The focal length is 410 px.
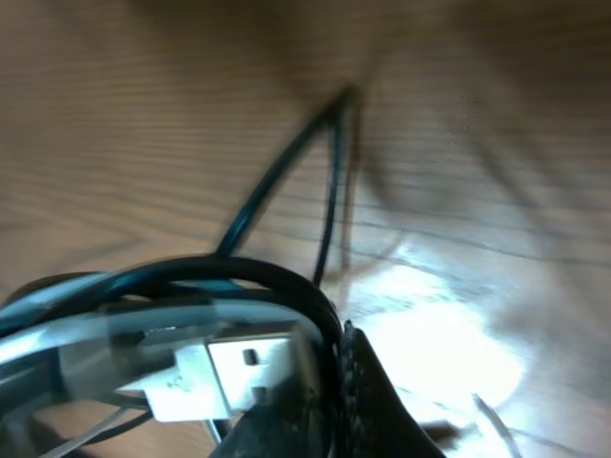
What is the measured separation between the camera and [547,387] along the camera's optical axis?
0.160 m

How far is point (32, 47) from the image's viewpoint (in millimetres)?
252

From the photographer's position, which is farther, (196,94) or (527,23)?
(196,94)

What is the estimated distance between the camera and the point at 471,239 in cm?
16.0

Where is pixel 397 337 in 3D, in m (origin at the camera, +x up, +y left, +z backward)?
(-0.049, -0.042, -0.186)

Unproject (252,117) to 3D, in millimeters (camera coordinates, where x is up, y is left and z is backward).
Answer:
(52, 24, -192)

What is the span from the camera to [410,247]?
6.79 inches

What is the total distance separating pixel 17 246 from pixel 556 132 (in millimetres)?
357

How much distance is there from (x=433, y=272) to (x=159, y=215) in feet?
0.505

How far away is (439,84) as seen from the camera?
151 mm

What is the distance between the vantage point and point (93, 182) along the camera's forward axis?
258 millimetres

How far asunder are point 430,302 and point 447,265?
1.9 cm

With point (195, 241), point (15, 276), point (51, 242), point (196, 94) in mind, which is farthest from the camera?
point (15, 276)

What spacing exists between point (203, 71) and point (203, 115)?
0.020 metres

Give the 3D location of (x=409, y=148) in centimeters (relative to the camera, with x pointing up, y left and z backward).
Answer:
(3.2, -4.1, -16.2)

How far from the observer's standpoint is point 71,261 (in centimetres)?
29.0

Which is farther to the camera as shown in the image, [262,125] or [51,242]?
[51,242]

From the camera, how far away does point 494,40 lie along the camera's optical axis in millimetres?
139

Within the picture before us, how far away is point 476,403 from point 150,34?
232 millimetres

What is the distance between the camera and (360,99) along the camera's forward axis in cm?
16.7

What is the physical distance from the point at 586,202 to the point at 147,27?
211 millimetres

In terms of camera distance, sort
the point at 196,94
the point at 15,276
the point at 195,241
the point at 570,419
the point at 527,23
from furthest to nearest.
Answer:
the point at 15,276, the point at 195,241, the point at 196,94, the point at 570,419, the point at 527,23

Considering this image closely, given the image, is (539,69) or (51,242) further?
(51,242)
